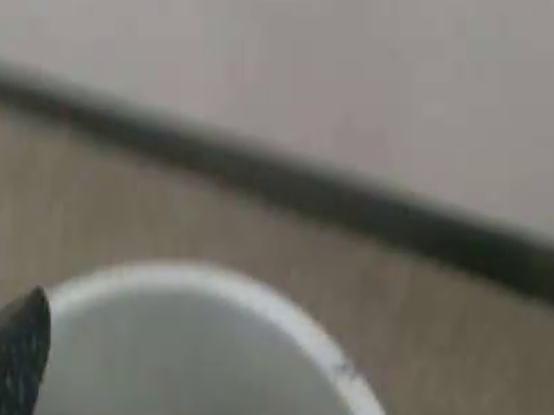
Report the depth value at the point at (128, 219). Roughly is fine. Tell me briefly. -> Roughly 0.75 m.
Could you figure out which of the point at (368, 293) and the point at (19, 193) is farther away? Answer in a sentence. -> The point at (19, 193) is further away.
please estimate depth for the point at (22, 206)
Roughly is fine. Answer in a sentence. -> It's about 0.80 m away.
